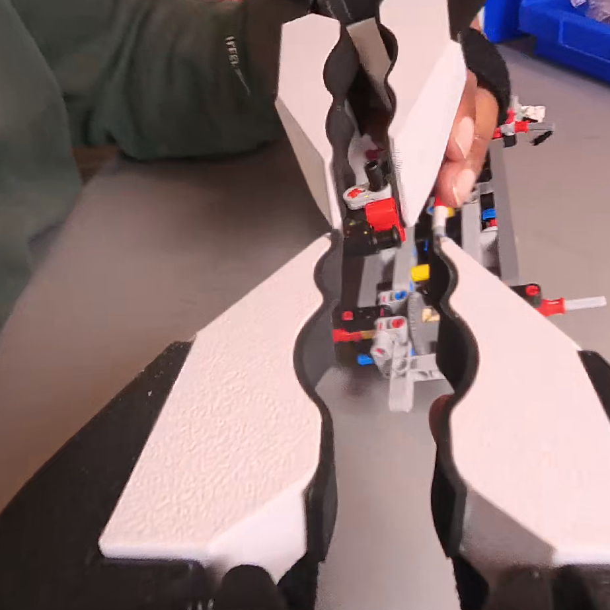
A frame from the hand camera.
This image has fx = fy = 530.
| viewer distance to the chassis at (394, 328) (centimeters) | 21.5 |
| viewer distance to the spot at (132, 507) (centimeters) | 7.3 |
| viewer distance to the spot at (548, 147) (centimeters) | 37.9 |
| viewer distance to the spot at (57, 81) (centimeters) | 40.8 |
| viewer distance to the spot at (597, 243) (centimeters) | 29.0 |
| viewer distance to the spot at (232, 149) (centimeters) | 44.8 |
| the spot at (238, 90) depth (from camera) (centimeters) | 39.1 |
